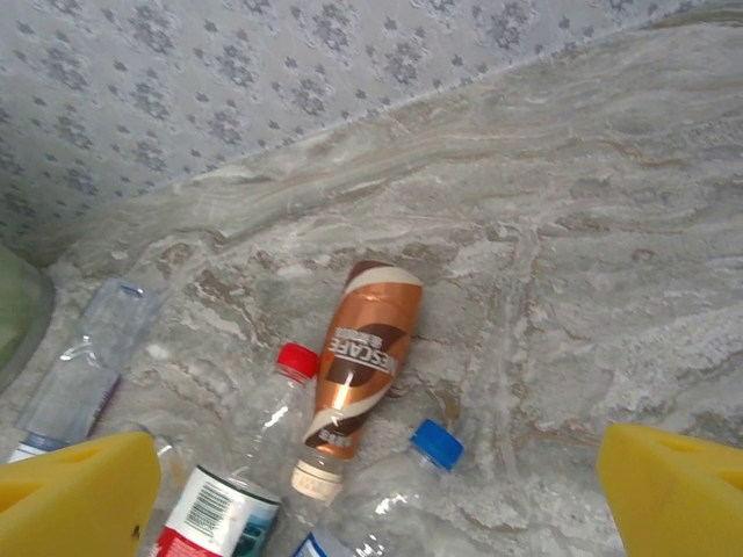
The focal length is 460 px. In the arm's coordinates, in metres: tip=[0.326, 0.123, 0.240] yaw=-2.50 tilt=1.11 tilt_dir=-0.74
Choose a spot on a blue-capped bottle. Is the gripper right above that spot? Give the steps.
Blue-capped bottle: pixel (433, 445)
Where the gripper would land: (514, 551)
Gap right in the image ≈ -0.032 m
Gap up in the image ≈ 0.053 m
Image right, in the arm's axes = (cos(yaw), sin(yaw)) = (cos(-2.50), sin(-2.50)) = (-0.801, -0.598)
Image up, in the arm's axes = (-sin(yaw), cos(yaw)) = (0.598, -0.801)
Move = gap right × image right + gap up × image up = -0.032 × (-0.801, -0.598) + 0.053 × (0.598, -0.801) = (0.057, -0.023) m
Target = tip + move = (0.326, 0.123) + (0.057, -0.023) = (0.383, 0.100) m
Distance to move = √(0.057² + (-0.023)²) = 0.061 m
Lined up (within 0.02 m)? 0.061 ≥ 0.02, so no
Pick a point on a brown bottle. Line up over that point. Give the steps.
Brown bottle: pixel (362, 348)
Where the gripper would land: (514, 551)
Gap right in the image ≈ -0.071 m
Gap up in the image ≈ 0.118 m
Image right, in the arm's axes = (cos(yaw), sin(yaw)) = (cos(-2.50), sin(-2.50)) = (-0.801, -0.598)
Image up, in the arm's axes = (-sin(yaw), cos(yaw)) = (0.598, -0.801)
Move = gap right × image right + gap up × image up = -0.071 × (-0.801, -0.598) + 0.118 × (0.598, -0.801) = (0.127, -0.052) m
Target = tip + move = (0.326, 0.123) + (0.127, -0.052) = (0.453, 0.071) m
Distance to move = √(0.127² + (-0.052)²) = 0.137 m
Lined up before the move (within 0.02 m)? 0.137 ≥ 0.02, so no
